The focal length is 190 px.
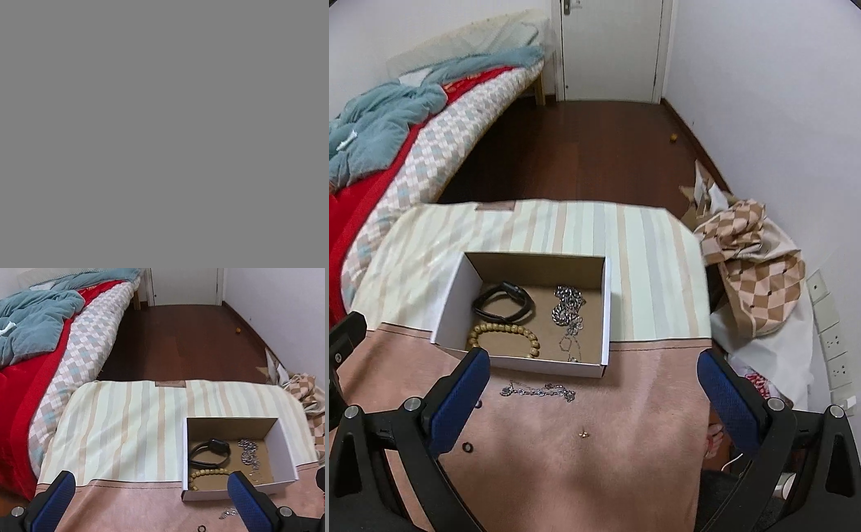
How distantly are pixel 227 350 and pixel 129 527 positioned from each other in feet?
4.537

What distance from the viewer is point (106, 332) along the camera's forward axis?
0.698 meters

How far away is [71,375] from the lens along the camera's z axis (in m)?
0.485

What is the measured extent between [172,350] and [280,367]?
78.4cm

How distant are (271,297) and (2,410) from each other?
1.648 m

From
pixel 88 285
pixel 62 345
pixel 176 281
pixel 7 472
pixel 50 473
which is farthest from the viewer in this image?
pixel 176 281

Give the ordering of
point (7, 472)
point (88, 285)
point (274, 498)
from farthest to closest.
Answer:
point (88, 285) → point (7, 472) → point (274, 498)

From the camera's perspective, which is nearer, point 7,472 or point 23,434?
point 23,434

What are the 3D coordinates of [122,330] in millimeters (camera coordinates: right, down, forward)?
(-371, -664, 1653)

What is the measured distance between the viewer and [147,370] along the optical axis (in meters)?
1.209

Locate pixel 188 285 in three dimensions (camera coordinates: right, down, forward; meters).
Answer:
(0.324, -1.396, 1.928)

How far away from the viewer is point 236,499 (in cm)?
9.3

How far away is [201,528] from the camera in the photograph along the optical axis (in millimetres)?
233

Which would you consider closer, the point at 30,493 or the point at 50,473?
the point at 50,473

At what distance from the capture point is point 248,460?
306mm

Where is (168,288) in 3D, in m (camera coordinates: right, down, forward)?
(0.096, -1.357, 1.969)

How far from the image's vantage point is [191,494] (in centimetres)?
22.9

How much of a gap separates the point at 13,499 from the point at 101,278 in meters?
1.773

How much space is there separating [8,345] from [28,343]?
0.119 m

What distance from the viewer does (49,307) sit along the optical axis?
2.013 feet

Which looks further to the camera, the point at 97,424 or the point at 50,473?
the point at 97,424

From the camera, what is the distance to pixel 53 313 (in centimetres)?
59.0

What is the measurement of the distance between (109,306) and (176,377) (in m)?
0.588
